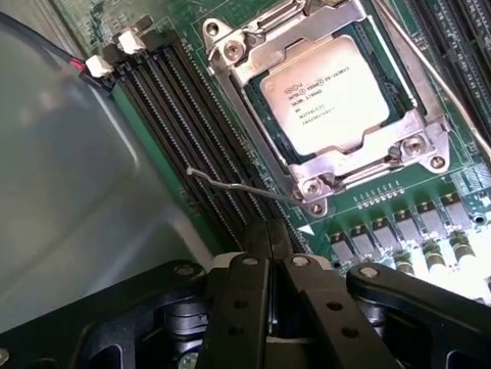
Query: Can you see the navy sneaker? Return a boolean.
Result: False
Query: Any cpu in view? Return a boolean.
Result: True
